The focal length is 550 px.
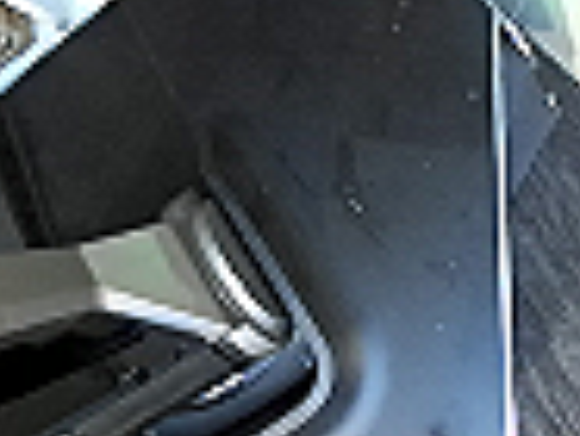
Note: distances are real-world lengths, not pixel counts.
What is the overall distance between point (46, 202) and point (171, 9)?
8.53 inches

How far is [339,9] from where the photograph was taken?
414mm

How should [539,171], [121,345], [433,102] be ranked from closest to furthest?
[121,345]
[433,102]
[539,171]

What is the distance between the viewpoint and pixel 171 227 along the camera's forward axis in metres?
0.330

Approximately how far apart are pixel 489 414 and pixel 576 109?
41.8cm

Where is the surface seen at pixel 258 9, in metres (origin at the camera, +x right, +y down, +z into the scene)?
(-0.025, -0.168, 0.434)

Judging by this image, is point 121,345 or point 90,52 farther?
point 90,52

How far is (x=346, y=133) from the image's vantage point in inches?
15.86

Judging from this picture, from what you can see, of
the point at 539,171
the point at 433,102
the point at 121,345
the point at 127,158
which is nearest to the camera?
the point at 121,345

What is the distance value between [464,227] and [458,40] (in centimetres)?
13.2

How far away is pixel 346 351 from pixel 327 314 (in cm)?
2.9

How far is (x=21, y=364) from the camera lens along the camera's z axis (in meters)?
0.272

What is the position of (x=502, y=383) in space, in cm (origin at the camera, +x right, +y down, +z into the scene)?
(13.6, 10.6, 35.6)

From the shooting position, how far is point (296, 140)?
1.356 feet

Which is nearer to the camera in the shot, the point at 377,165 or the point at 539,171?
the point at 377,165

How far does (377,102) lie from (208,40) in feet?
0.498

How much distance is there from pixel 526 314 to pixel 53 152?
21.40 inches

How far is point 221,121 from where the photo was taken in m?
0.433

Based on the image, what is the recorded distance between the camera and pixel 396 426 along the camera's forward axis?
1.213 feet

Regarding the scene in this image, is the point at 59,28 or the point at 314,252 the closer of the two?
the point at 314,252

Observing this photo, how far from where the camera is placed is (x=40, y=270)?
229mm

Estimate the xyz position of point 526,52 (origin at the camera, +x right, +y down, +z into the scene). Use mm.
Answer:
(167, -117, 391)

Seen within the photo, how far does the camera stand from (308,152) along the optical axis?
409 mm
